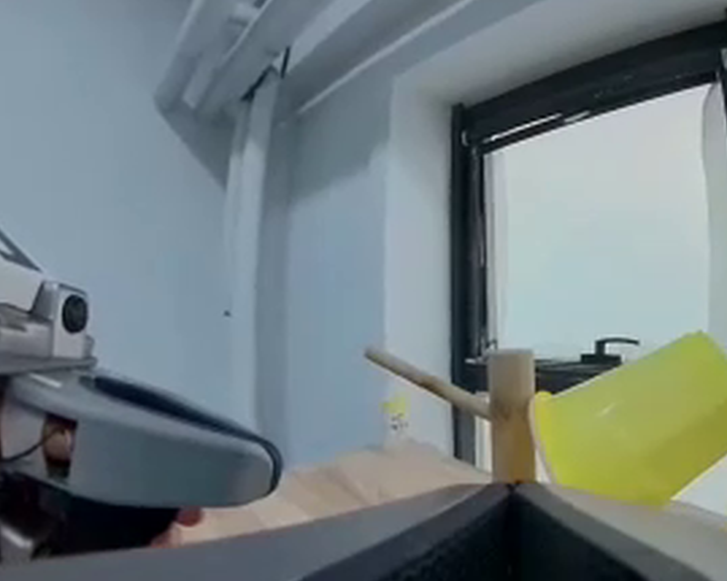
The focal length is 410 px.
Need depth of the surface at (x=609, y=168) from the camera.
Roughly 90.9 centimeters.
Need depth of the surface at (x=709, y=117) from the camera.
Roughly 66.8 centimeters.
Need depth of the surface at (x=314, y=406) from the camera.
Roughly 149.4 centimeters.
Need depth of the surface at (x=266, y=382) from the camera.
Roughly 173.5 centimeters.
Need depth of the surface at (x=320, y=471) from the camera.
Roughly 90.6 centimeters.
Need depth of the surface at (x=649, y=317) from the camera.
Roughly 82.7 centimeters.
